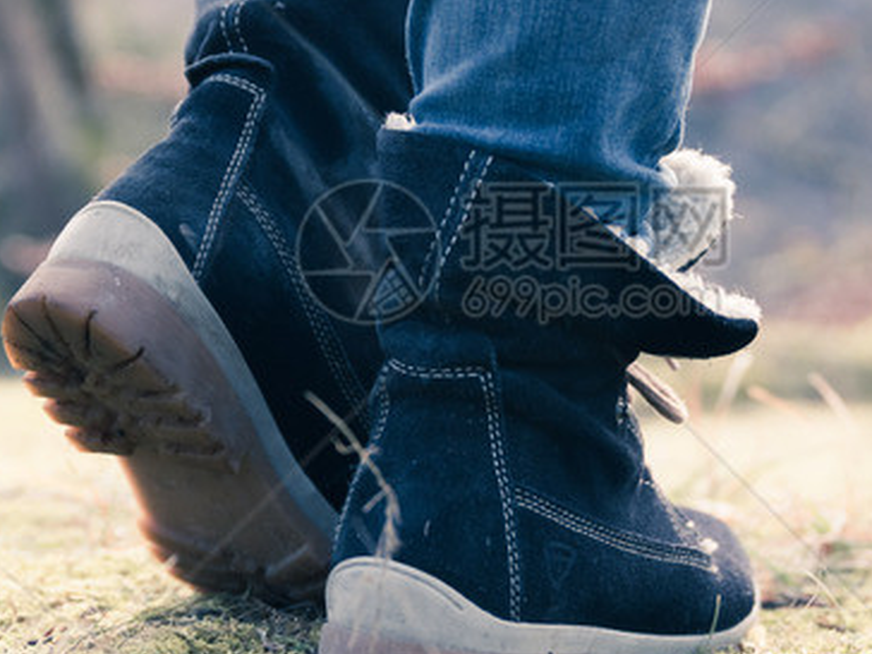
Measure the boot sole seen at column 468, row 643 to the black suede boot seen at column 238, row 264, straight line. 18.4 centimeters
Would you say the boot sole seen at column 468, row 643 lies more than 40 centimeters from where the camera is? Yes
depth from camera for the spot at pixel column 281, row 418 80.0 centimeters
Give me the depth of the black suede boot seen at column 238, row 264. 77.6 centimeters
